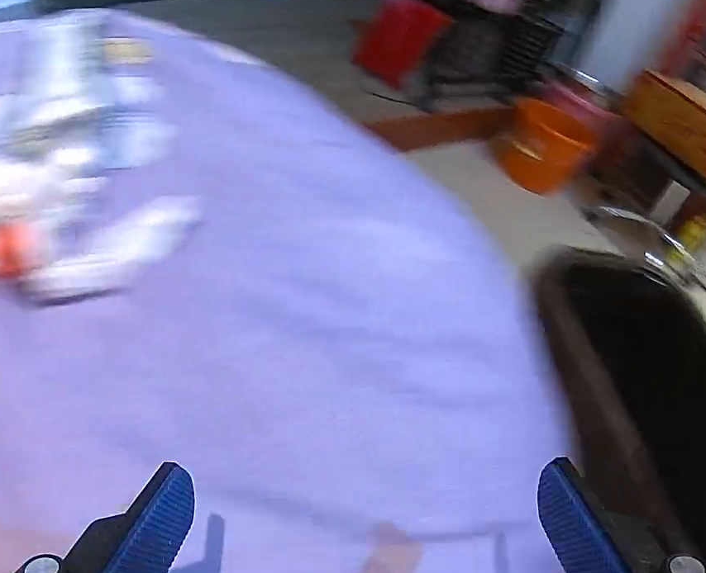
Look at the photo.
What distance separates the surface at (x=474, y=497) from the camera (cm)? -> It's about 17.2 cm away.
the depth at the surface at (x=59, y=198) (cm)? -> About 24.0 cm from the camera.
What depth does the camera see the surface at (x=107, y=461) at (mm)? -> Estimated at 149 mm.
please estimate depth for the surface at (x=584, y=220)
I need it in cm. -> Roughly 168.9 cm.
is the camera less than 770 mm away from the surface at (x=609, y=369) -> Yep.
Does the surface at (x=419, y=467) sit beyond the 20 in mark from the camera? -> Nope.
